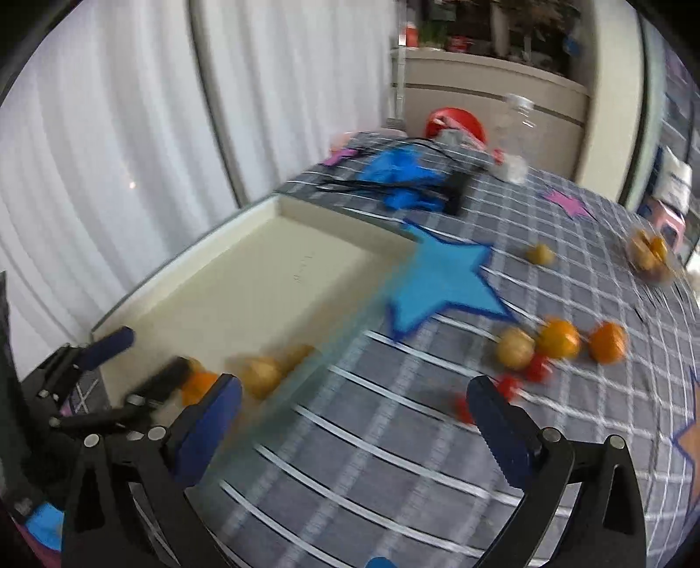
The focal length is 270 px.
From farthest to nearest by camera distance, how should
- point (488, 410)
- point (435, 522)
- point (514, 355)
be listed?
point (514, 355) > point (435, 522) > point (488, 410)

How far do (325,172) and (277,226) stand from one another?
16.2 centimetres

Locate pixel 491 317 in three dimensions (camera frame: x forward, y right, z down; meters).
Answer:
(0.202, 0.115, 0.016)

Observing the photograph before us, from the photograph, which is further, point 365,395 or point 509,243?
point 509,243

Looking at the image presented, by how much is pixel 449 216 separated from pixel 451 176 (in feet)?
0.185

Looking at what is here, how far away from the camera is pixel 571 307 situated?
7.83 inches

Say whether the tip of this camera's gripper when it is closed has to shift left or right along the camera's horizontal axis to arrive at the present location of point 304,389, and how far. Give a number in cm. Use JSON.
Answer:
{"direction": "left", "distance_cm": 3.2}

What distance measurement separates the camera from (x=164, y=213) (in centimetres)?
50.0

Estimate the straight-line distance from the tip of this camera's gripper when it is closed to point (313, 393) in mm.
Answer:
61

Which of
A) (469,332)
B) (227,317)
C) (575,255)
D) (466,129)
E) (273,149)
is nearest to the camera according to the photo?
(469,332)

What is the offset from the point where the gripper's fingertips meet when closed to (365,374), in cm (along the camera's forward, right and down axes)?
(5.3, 0.8, 1.7)

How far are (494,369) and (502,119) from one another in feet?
1.323

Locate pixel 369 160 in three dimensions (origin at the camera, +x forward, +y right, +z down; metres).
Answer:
(0.442, 0.030, -0.249)

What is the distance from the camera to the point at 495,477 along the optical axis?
4.78 inches

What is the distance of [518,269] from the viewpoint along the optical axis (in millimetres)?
237

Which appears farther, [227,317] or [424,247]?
[424,247]

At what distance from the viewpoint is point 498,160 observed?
370 mm

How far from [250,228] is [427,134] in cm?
112.5

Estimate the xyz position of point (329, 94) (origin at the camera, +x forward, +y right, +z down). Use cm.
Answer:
(93.3, -10.3, -89.7)

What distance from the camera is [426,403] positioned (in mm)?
163

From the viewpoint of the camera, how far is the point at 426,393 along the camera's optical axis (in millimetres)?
168

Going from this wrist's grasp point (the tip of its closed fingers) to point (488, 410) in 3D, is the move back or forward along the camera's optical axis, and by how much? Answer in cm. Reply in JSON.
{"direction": "back", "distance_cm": 4.5}

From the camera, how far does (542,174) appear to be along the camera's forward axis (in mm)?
413

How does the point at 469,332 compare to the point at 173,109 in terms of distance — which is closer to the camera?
the point at 469,332

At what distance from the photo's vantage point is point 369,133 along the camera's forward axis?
580mm

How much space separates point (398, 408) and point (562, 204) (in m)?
0.434

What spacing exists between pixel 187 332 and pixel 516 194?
1.573 feet
